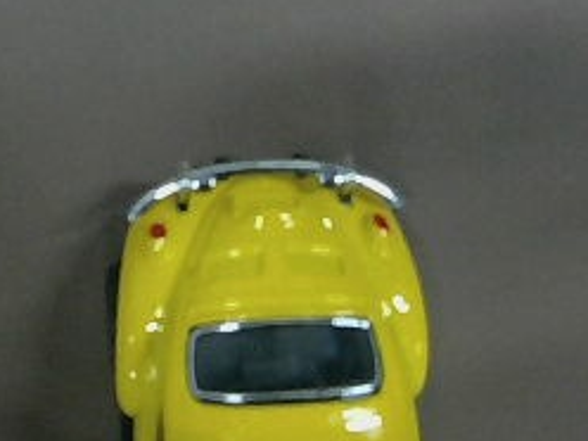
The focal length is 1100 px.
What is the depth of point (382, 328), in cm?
15.4
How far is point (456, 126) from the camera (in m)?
0.181
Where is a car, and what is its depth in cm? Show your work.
Pixel: (269, 302)
Edge pixels: (126, 425), (418, 425)
Apparent span = 418 − 126 = 292 px
Physical span ≈ 4.1 cm
Distance = focal length × physical span / apparent span = 1100 × 4.1 / 292 = 15.4 cm
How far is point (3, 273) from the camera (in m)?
0.181
